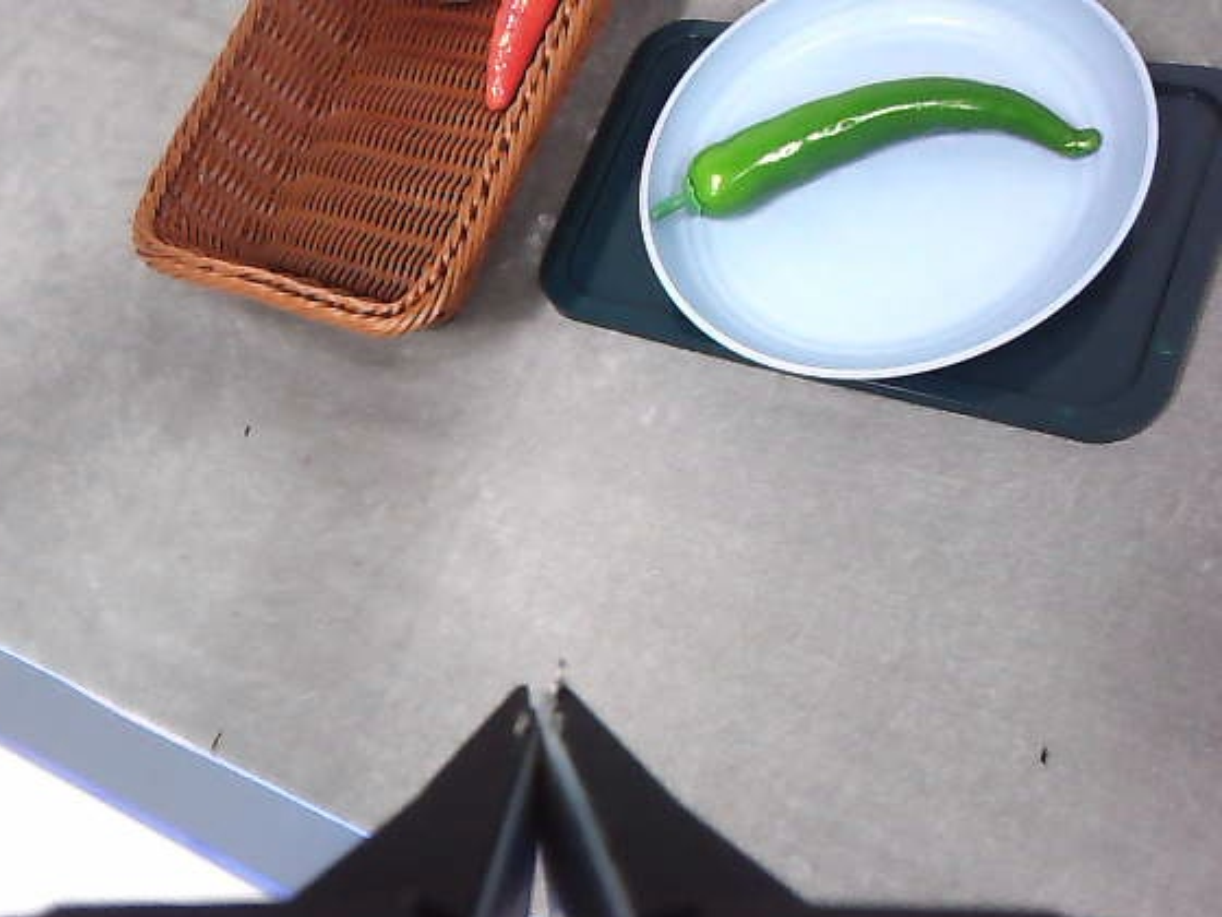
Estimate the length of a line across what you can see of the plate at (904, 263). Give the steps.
Actual size ≈ 19.3 cm
Edges: (640, 189), (1146, 189)
Apparent size = 1146 - 640 = 506 px
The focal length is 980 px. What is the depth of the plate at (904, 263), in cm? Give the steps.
Distance = focal length · actual size / apparent size = 980 · 19.3 / 506 = 37.4 cm
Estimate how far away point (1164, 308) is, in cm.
36.8
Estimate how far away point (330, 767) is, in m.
0.436
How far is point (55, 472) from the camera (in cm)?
54.6
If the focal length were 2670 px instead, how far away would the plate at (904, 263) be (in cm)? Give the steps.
Distance = focal length · actual size / apparent size = 2670 · 19.3 / 506 = 101.8 cm
